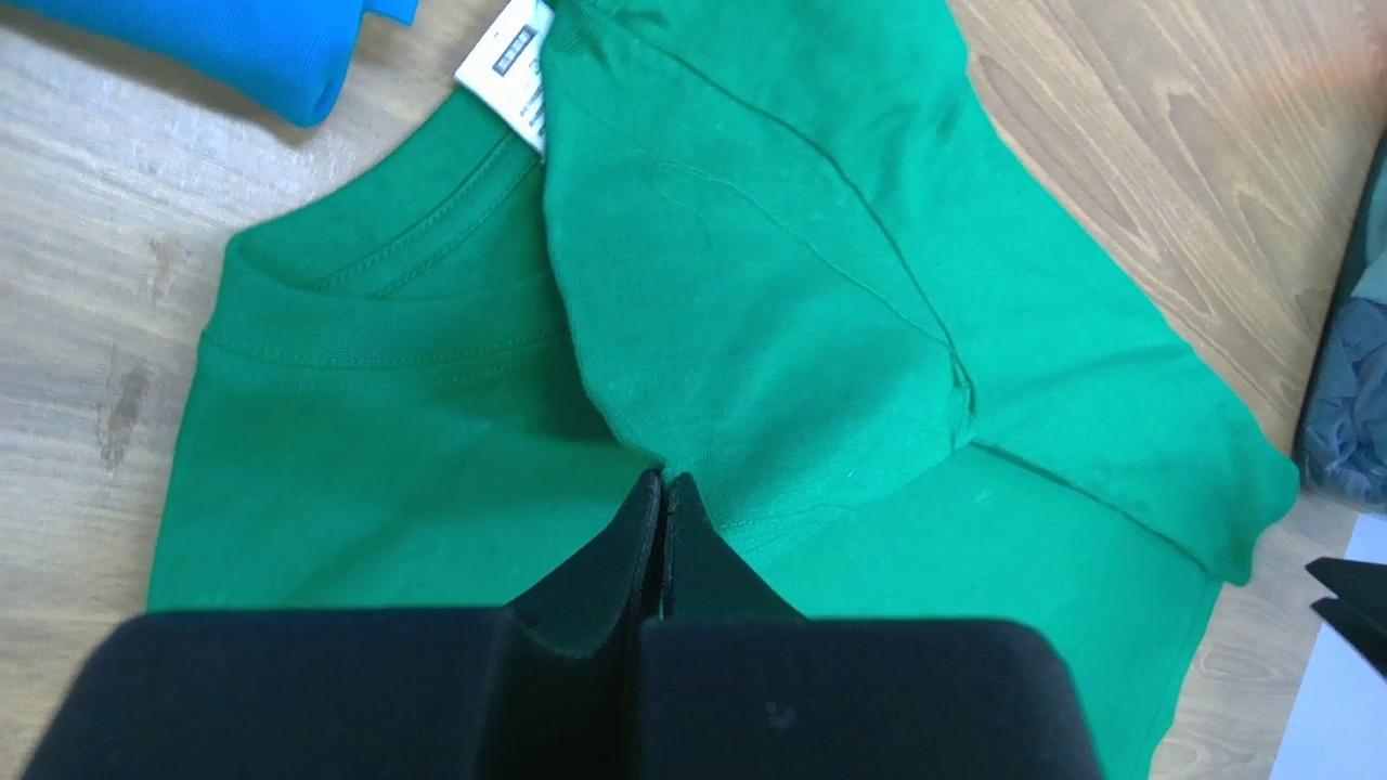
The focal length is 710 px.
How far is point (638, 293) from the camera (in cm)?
21.5
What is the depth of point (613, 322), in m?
0.211
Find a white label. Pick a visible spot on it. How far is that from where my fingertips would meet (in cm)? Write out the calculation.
Where the fingertips would meet: pixel (670, 488), depth: about 14.9 cm
White label: pixel (498, 72), depth: about 18.5 cm
Ahead = object depth - fingertip depth = 18.5 - 14.9 = 3.6 cm
Right of the fingertips: about -4.7 cm
Down from the fingertips: about -10.5 cm
Straight-line distance = sqrt(ahead^2 + right^2 + down^2) = sqrt(3.6^2 + (-4.7)^2 + (-10.5)^2) = 12.1 cm
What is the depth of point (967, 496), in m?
0.331
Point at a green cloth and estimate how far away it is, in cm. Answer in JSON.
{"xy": [869, 345], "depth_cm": 26.6}
